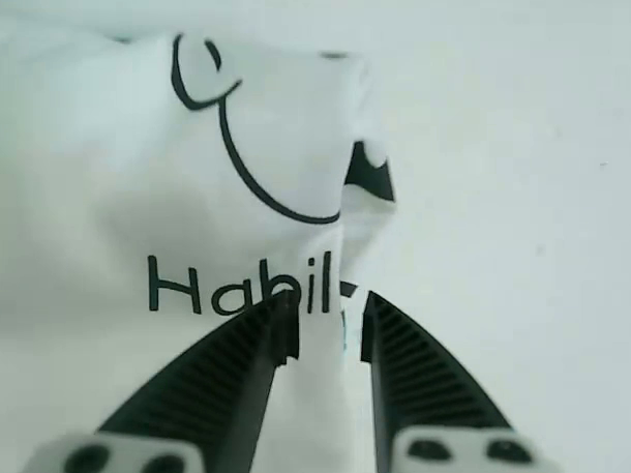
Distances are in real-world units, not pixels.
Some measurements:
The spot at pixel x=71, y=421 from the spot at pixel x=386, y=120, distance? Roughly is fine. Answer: ~15 centimetres.
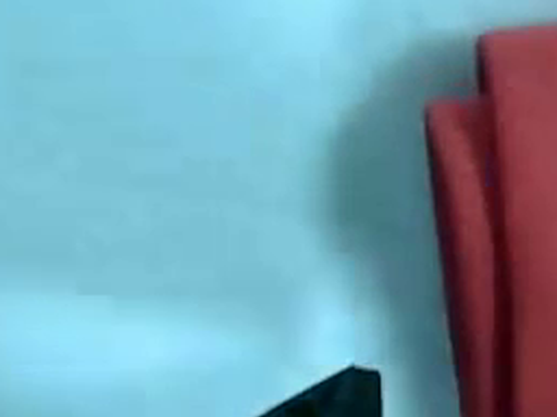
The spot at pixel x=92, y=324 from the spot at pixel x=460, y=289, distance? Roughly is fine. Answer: ~5 centimetres.
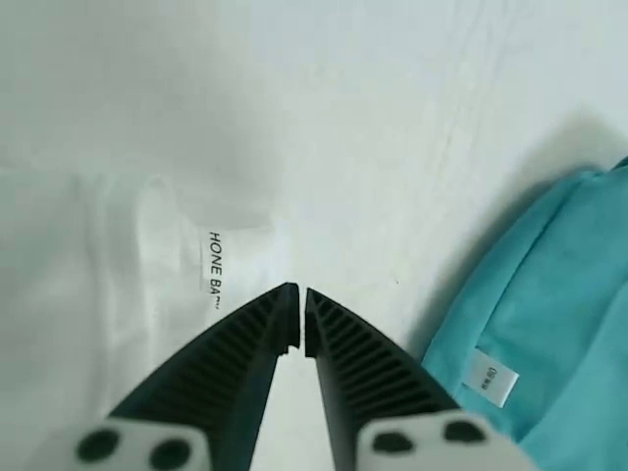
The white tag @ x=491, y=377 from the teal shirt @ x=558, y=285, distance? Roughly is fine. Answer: ~4 centimetres.
